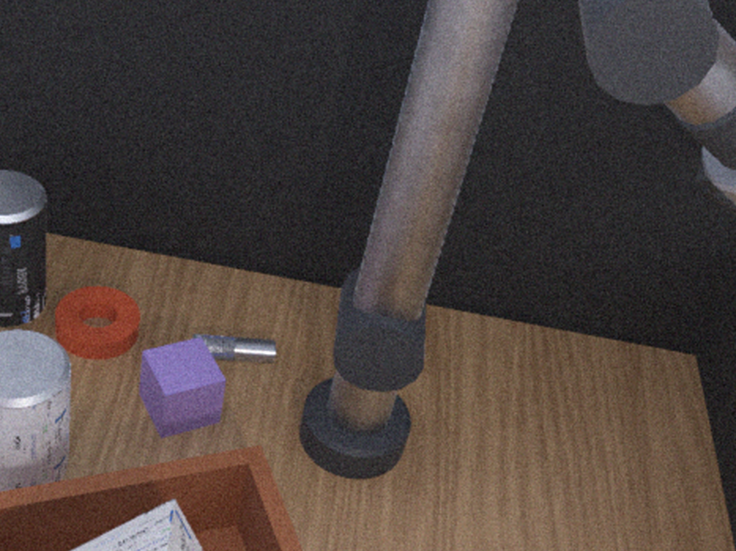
How far does the cube at pixel [182, 386] lie from the point of view of this shot? [centimeters] Tell me briefly. Answer: 88.9 cm.
how far away is the spot at pixel [68, 526] from the cube at pixel [182, 386]
[centimeters] Tell me briefly. Answer: ~14.7 cm
Compute the depth of the spot at pixel [196, 337] in camera coordinates. [centimeters] Tell me briefly. Answer: Maybe 97.1 cm.
How far is the battery at pixel [240, 348] from me, looking through this camera? [centimeters] Tell me briefly. Answer: Approximately 97.5 cm.
Which is farther from the spot the photo was taken from, the spot at pixel [185, 232] or the spot at pixel [104, 499]? Tell me briefly. Answer: The spot at pixel [185, 232] is the more distant one.
what depth is the spot at pixel [68, 526] at
[centimeters] Tell me briefly. Answer: Somewhere near 78.6 cm.
Checking: how far is the spot at pixel [51, 345] from my camera right now? [centimeters] Tell me briefly. Answer: It's roughly 81.4 cm from the lens.
